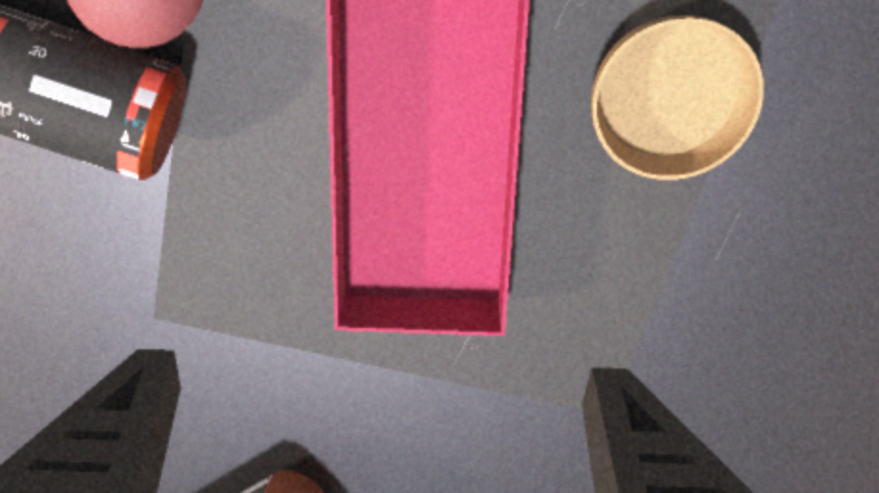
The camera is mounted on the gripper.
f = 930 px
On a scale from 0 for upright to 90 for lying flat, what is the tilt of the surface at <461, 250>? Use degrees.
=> 90 degrees
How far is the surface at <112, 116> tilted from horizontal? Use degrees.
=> 16 degrees
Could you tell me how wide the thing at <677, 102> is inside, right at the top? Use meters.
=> 0.07 m
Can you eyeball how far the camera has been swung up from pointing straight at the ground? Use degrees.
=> 26 degrees
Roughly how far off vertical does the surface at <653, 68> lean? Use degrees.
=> 90 degrees
